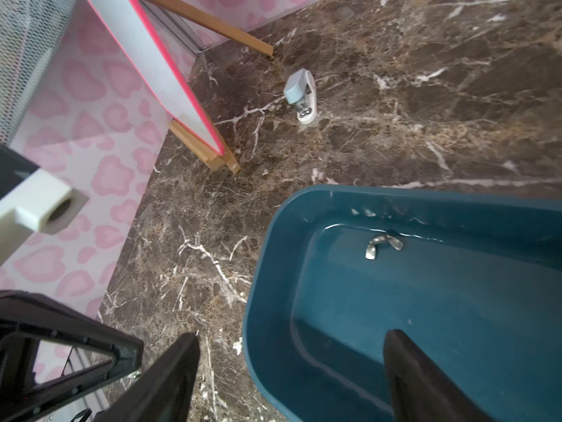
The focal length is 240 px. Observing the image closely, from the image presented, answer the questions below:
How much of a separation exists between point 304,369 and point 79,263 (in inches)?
22.70

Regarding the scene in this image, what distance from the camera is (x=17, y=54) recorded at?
360mm

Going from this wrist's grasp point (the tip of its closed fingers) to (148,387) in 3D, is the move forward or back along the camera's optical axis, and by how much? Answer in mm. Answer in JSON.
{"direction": "back", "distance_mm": 26}

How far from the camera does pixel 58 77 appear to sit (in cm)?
47.8

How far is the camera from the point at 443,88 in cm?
23.3

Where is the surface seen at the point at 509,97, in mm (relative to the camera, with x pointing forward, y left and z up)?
(199, -198, 91)

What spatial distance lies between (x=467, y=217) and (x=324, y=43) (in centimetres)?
31.6

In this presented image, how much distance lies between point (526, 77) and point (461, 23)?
9.0 cm

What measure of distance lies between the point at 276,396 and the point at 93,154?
598mm

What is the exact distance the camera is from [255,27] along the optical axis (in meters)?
0.497

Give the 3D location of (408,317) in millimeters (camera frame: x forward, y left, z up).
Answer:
(194, -106, -83)

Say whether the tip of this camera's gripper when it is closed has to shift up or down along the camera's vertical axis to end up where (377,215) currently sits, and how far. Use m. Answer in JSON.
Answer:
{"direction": "up", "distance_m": 0.047}

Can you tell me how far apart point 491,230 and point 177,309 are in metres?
0.401

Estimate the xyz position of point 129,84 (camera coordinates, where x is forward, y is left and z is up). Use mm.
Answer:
(559, 353, 275)

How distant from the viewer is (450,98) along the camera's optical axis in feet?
0.743

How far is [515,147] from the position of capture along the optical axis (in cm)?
18.7

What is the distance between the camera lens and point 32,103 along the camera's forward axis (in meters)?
0.459

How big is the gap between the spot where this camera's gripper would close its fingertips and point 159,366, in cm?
4.6

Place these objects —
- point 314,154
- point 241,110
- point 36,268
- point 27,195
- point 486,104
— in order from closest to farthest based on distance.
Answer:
1. point 27,195
2. point 486,104
3. point 314,154
4. point 241,110
5. point 36,268

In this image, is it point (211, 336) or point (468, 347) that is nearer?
point (468, 347)

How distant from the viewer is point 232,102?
0.459 m

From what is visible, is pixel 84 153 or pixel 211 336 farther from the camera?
pixel 84 153

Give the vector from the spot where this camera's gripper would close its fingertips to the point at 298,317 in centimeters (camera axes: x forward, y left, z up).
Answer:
(15.2, -1.6, -5.3)

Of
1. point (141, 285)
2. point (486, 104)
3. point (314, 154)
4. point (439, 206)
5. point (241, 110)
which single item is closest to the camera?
point (439, 206)

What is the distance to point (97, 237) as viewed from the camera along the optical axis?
1.840ft

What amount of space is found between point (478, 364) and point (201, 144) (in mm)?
393
